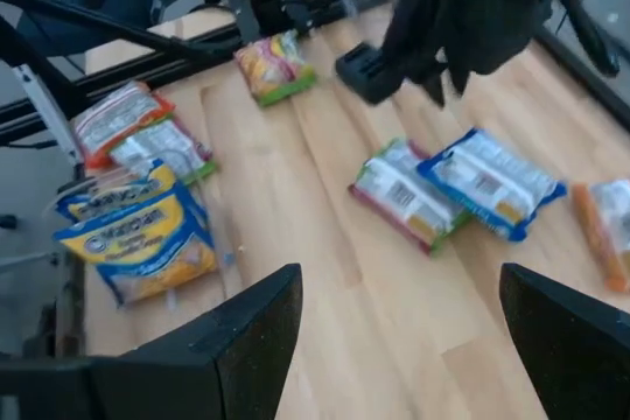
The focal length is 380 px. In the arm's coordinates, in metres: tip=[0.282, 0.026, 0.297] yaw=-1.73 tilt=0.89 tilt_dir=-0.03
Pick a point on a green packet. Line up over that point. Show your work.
Green packet: at (406, 195)
Spot straight below the gripper: (427, 386)
Offset right in the picture ≈ -0.011 m
Offset up in the picture ≈ 0.205 m
Picture right, in the arm's axes = (cos(yaw), sin(yaw)) = (cos(-1.73), sin(-1.73)) = (-0.159, -0.987)
Picture up, in the arm's axes = (-sin(yaw), cos(yaw)) = (0.987, -0.159)
Move = offset right × picture right + offset up × picture up = -0.011 × (-0.159, -0.987) + 0.205 × (0.987, -0.159) = (0.204, -0.022) m
New position = tip + move = (0.282, 0.026) + (0.204, -0.022) = (0.486, 0.004) m
Length of the move = √(0.204² + (-0.022)²) = 0.205 m
Already lined up (within 0.02 m)? 0.205 ≥ 0.02, so no
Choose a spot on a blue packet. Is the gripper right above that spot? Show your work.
Blue packet: at (492, 181)
Spot straight below the gripper: (427, 386)
Offset right in the picture ≈ 0.089 m
Offset up in the picture ≈ 0.209 m
Picture right, in the arm's axes = (cos(yaw), sin(yaw)) = (cos(-1.73), sin(-1.73)) = (-0.159, -0.987)
Picture up, in the arm's axes = (-sin(yaw), cos(yaw)) = (0.987, -0.159)
Move = offset right × picture right + offset up × picture up = 0.089 × (-0.159, -0.987) + 0.209 × (0.987, -0.159) = (0.192, -0.121) m
New position = tip + move = (0.282, 0.026) + (0.192, -0.121) = (0.474, -0.095) m
Length of the move = √(0.192² + (-0.121)²) = 0.227 m
Lined up (within 0.02 m)? 0.227 ≥ 0.02, so no
